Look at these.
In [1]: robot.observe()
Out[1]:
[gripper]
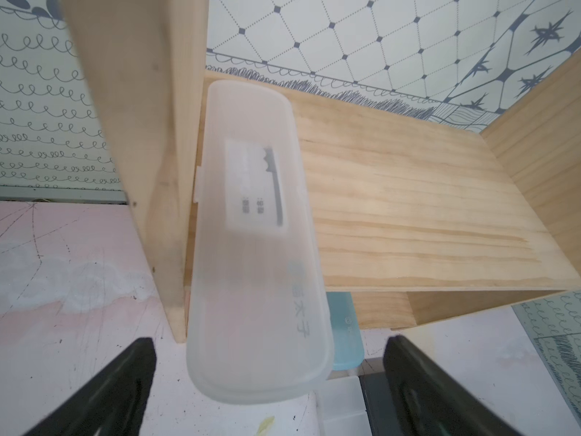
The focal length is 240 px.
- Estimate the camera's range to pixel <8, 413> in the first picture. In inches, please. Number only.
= 10.3
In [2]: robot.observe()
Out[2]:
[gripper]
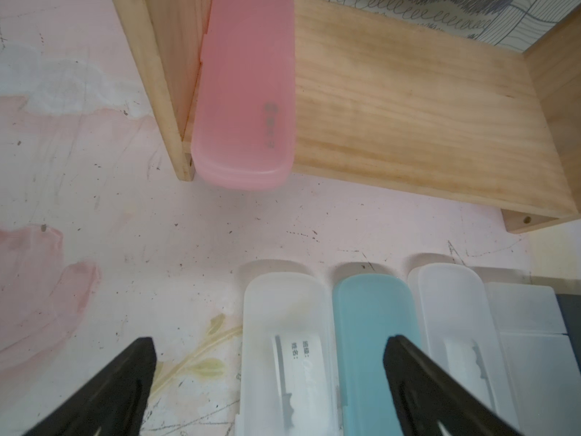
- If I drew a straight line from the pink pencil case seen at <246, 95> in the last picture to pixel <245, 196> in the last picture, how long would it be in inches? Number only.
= 3.7
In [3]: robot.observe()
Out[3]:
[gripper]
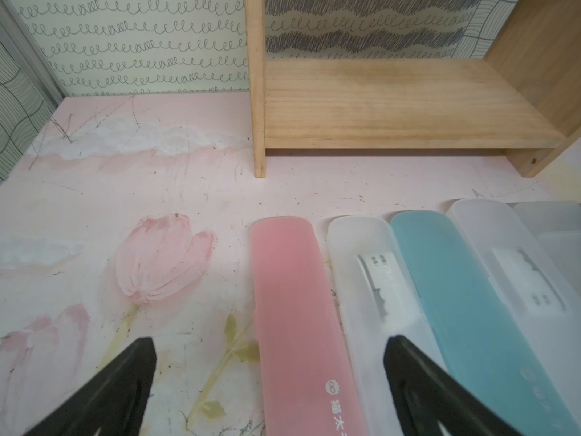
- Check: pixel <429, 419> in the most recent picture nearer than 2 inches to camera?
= no
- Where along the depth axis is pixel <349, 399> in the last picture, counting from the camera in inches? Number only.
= 8.3
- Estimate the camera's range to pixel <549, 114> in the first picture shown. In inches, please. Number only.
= 11.6
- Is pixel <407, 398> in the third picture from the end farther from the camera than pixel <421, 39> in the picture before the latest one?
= no
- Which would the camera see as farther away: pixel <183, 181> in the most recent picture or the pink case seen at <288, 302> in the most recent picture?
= pixel <183, 181> in the most recent picture
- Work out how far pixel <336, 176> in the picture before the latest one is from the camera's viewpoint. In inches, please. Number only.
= 8.5
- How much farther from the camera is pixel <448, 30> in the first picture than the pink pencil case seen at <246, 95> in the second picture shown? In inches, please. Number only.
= 5.7
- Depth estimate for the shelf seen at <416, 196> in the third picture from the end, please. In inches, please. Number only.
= 9.6
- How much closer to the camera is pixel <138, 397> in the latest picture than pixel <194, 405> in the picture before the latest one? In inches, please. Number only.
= 4.1
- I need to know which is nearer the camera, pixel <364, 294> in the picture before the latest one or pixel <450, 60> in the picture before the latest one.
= pixel <364, 294> in the picture before the latest one
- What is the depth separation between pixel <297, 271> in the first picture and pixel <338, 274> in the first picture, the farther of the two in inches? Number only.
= 1.2
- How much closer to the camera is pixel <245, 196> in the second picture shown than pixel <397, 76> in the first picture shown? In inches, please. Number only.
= 4.6
